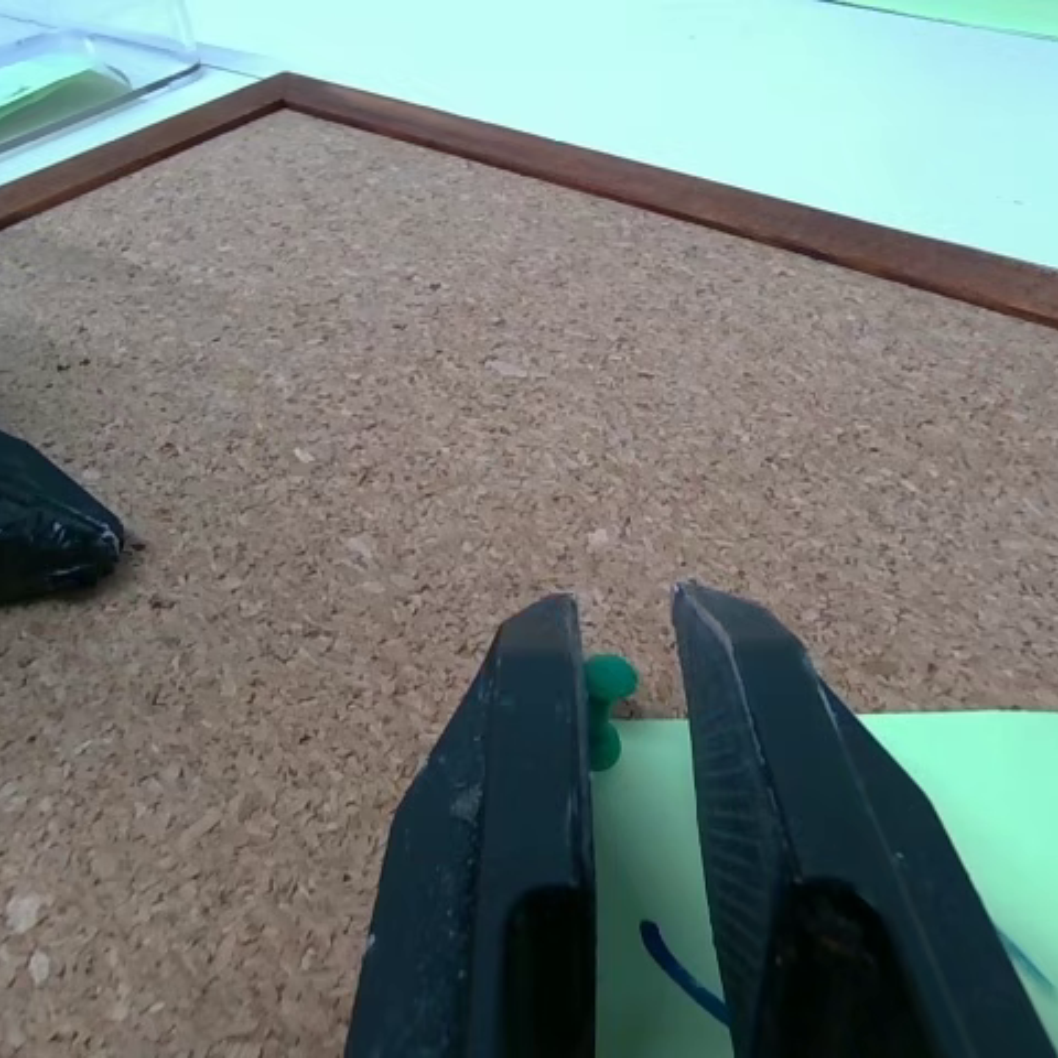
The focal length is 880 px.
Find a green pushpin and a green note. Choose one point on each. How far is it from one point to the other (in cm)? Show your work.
Green pushpin: at (607, 702), depth ≈ 10.8 cm
Green note: at (1052, 849), depth ≈ 9.6 cm
Gap across the image ≈ 5.0 cm
Depth gap = 10.8 − 9.6 = 1.2 cm
Distance = √(gap across the image² + depth gap²) = √(5.0² + 1.2²) = 5.1 cm
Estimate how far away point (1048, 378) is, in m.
0.157
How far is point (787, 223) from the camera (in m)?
0.197
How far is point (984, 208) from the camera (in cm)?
21.0
